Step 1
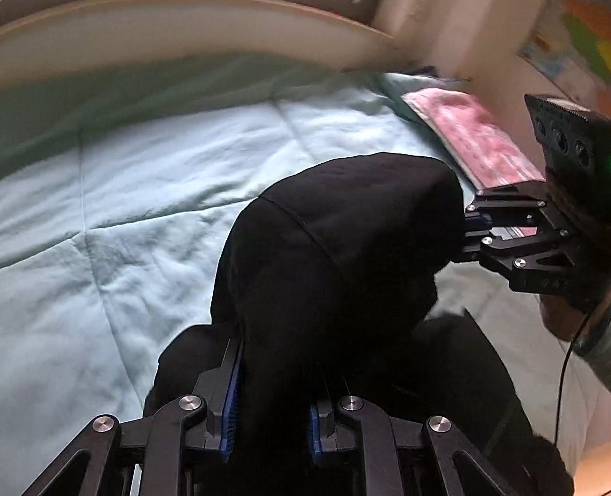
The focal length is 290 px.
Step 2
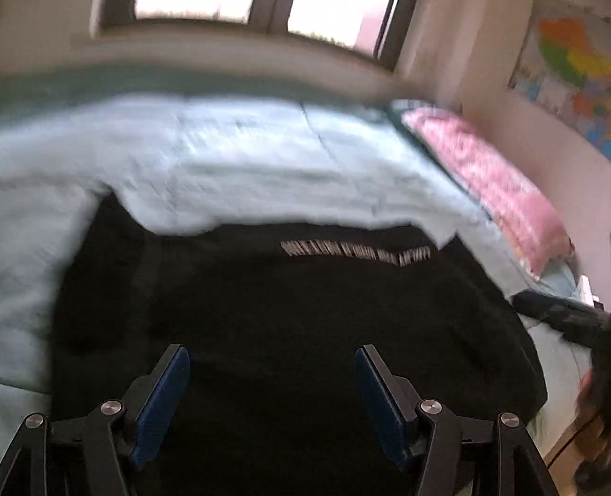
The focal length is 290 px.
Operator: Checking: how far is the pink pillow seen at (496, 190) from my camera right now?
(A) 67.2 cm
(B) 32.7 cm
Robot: A
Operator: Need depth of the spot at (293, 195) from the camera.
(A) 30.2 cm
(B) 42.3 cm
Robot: B
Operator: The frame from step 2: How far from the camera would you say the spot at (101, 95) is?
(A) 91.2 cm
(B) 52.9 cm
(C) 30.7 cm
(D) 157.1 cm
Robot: B
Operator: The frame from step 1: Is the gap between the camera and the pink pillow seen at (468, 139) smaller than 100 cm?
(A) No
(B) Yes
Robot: B
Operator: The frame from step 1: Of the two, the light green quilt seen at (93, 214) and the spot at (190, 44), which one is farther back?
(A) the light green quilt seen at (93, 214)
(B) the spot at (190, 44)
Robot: B
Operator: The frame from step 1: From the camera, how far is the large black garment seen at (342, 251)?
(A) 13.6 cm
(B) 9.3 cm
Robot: B
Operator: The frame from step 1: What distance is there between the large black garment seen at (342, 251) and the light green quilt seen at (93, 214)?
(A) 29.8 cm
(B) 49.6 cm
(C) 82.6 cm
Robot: A
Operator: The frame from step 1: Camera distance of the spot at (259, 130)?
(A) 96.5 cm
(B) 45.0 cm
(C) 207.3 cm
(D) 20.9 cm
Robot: B
